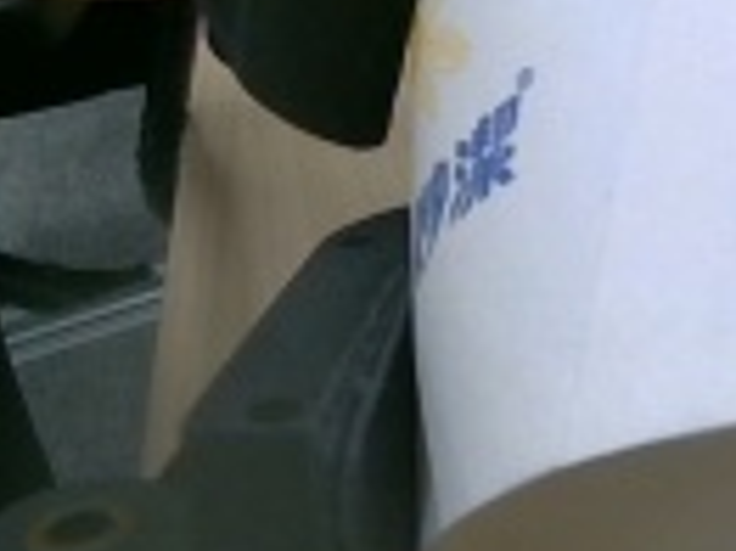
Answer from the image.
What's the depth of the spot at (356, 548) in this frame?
About 65 millimeters.

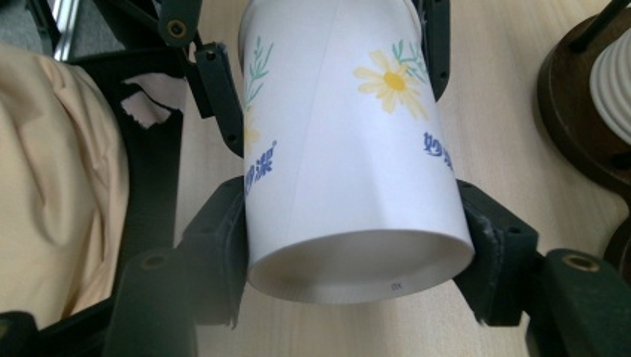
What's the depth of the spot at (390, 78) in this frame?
About 67 millimeters.

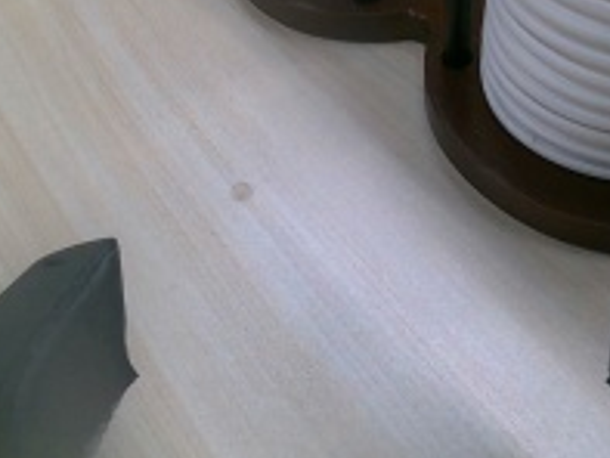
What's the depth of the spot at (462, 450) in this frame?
About 140 millimeters.

